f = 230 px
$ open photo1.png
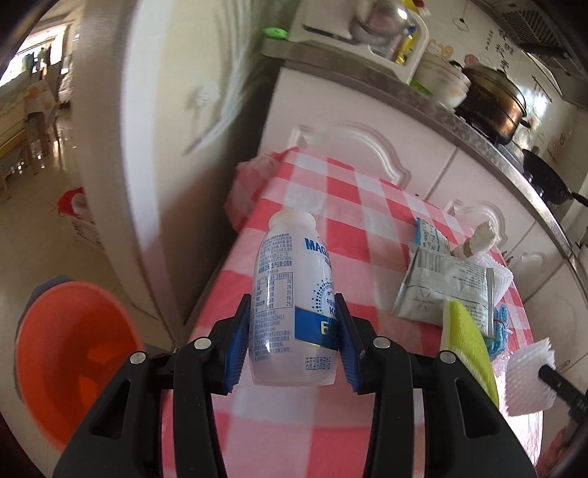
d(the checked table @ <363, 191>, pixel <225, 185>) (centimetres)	40.2
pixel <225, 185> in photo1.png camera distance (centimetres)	60.3
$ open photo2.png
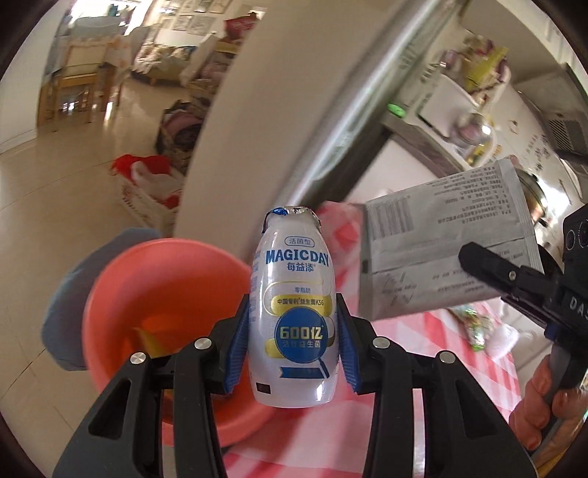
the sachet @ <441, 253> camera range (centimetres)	12.1
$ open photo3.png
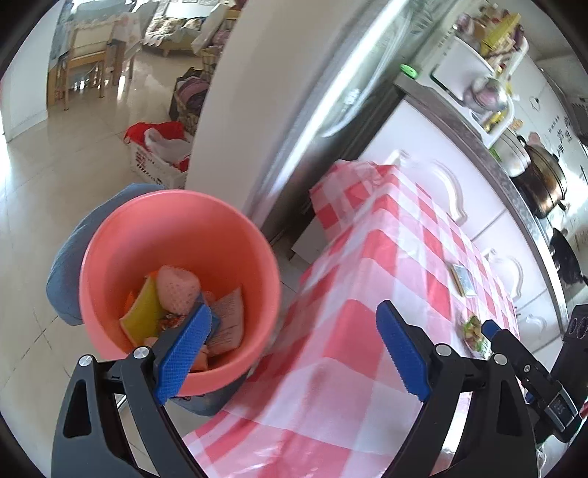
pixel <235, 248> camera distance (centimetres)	29.0
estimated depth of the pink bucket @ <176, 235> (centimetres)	28.8
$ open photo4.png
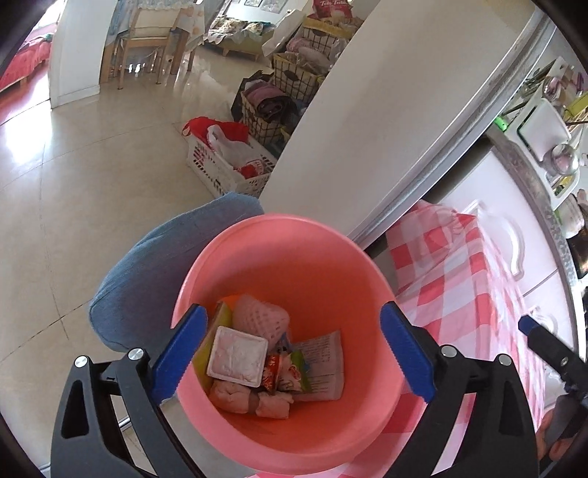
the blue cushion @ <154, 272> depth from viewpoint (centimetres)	16.8
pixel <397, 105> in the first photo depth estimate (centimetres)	34.5
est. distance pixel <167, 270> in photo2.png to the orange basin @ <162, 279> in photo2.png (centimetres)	2.0
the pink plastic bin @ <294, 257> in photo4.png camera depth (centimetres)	25.2
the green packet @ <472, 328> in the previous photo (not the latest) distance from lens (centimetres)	21.4
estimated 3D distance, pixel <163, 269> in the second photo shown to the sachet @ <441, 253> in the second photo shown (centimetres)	28.8
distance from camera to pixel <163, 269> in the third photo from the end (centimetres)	24.8
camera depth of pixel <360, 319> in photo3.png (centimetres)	16.8
